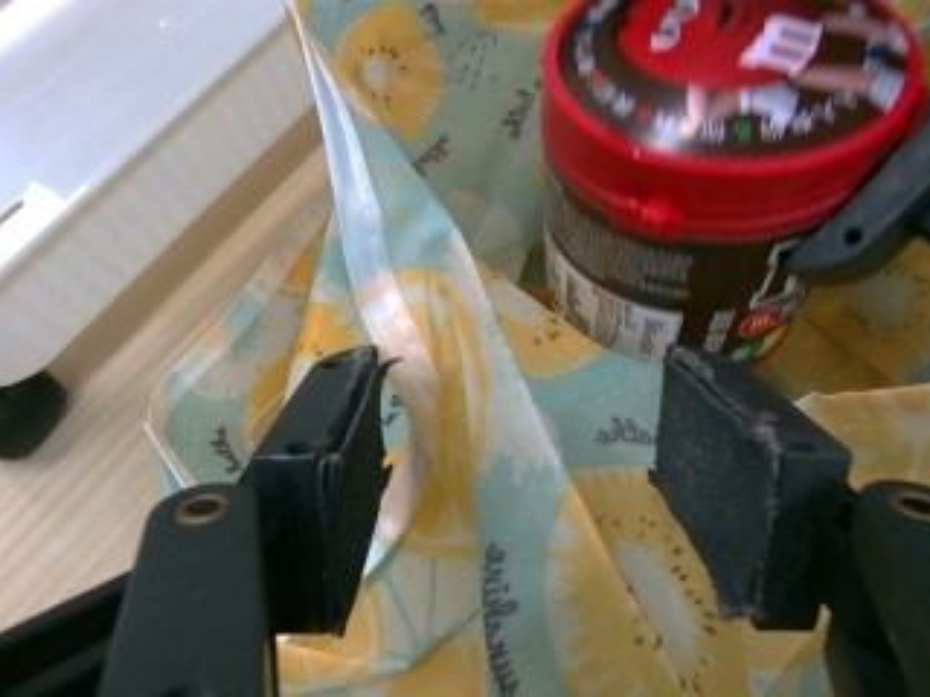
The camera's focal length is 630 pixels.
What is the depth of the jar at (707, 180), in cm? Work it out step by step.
Real size ≈ 5.7 cm
Edge pixels: (547, 180), (861, 180)
Size in pixels = 861 - 547 = 314 px
Distance from the camera = focal length · real size / size in pixels = 630 · 5.7 / 314 = 11.4 cm
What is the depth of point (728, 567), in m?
0.078
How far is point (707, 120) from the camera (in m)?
0.107
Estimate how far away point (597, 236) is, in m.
0.127
